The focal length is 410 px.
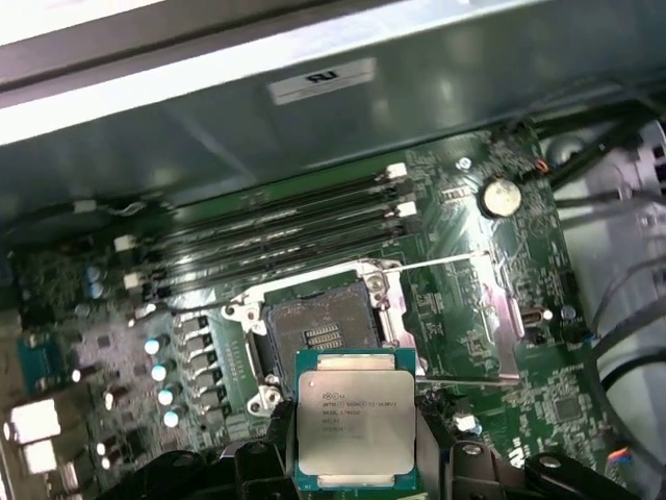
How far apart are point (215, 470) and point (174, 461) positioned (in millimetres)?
10

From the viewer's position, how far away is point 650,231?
0.784ft

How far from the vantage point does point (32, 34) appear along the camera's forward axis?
3.14 inches

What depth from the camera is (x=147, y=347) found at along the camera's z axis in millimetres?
225

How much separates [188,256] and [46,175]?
0.10 metres

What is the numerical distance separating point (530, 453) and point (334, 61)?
230 millimetres

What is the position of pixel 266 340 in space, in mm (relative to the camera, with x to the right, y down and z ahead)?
(-36, 47, 229)

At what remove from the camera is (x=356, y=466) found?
0.488ft

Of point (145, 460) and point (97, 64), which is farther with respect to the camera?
point (145, 460)

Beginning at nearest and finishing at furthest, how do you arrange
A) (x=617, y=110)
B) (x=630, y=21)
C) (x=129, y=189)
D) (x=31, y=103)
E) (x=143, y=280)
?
1. (x=31, y=103)
2. (x=630, y=21)
3. (x=129, y=189)
4. (x=143, y=280)
5. (x=617, y=110)

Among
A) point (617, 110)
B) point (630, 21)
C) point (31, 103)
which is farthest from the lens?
point (617, 110)

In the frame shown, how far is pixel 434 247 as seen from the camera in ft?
0.75

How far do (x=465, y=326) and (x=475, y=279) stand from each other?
27 millimetres

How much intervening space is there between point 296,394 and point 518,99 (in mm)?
166

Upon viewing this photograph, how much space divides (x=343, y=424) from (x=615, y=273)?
19.4 centimetres

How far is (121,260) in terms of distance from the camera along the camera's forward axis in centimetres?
21.7

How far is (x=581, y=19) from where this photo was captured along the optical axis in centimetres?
12.0

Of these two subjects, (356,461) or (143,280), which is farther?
(143,280)

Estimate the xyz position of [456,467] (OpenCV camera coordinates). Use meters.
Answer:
(0.030, 0.052, 0.100)

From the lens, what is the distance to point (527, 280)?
0.23 m

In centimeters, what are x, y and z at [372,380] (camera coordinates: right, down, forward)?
(1.5, 4.5, 14.9)

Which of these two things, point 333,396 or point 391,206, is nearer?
point 333,396

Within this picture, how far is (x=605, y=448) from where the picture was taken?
0.749 feet
